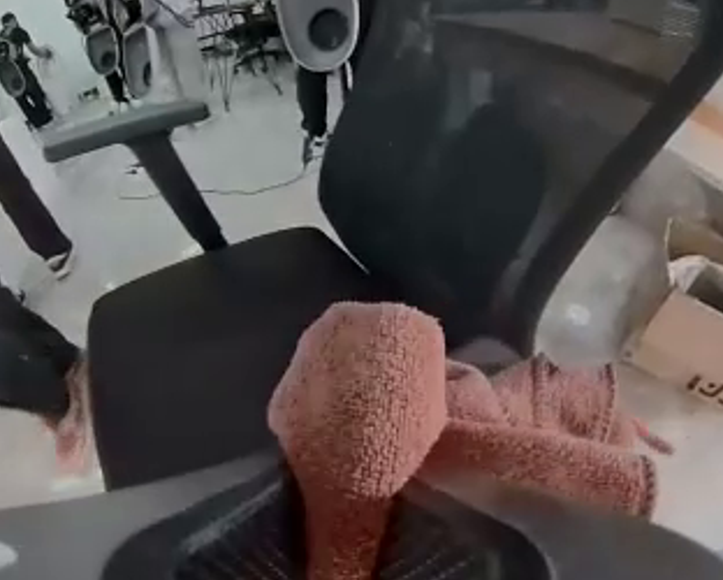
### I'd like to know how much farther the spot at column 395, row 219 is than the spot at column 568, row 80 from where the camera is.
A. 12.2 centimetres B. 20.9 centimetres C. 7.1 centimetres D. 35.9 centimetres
B

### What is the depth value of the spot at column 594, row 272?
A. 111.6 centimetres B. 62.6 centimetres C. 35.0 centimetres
A

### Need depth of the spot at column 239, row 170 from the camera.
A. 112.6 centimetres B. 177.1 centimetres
B

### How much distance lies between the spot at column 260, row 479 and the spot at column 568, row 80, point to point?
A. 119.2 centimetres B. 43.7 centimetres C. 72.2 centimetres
B

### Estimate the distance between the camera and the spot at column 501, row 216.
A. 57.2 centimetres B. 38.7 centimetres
B

